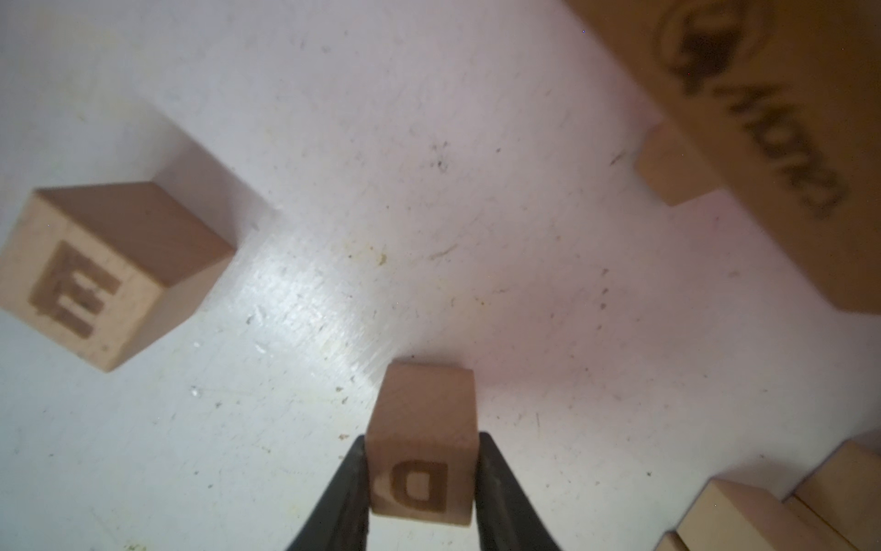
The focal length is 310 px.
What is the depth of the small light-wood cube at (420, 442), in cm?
8.2
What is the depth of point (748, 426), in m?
0.121
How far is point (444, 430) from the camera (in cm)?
8.5
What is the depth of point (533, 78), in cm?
8.5
